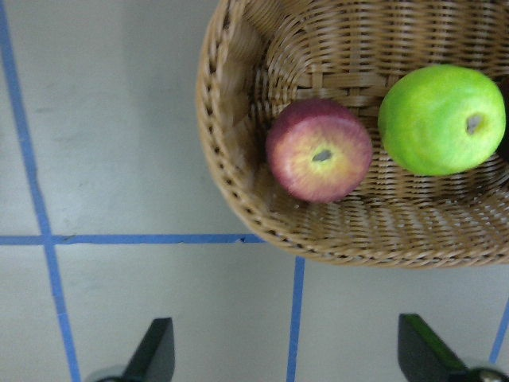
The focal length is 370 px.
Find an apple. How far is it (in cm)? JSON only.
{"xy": [319, 147], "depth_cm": 24.9}
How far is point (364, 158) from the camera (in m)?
0.256
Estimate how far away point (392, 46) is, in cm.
29.1
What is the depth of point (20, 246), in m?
0.340
